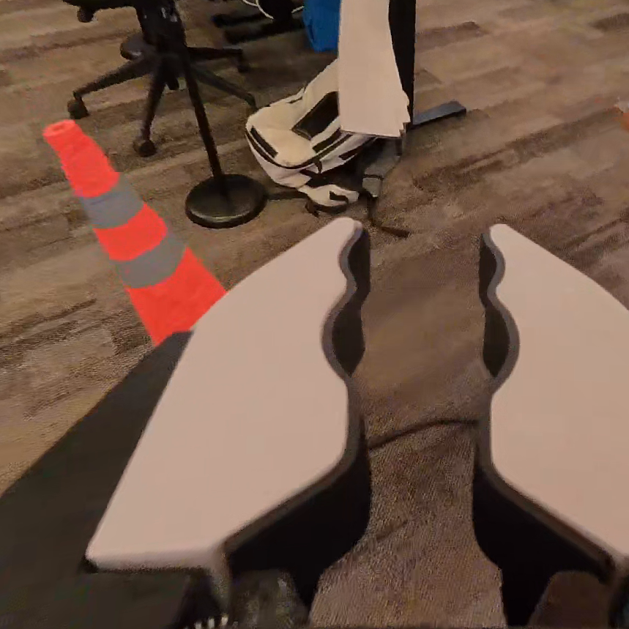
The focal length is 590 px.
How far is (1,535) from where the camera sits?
0.07m

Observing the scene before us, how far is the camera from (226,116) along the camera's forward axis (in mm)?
2299

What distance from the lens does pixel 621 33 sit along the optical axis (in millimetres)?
2590

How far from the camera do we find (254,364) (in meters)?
0.09

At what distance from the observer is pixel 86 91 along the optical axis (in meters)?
2.29

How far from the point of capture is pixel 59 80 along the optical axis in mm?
2565

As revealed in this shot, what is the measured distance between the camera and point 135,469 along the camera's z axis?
78 mm
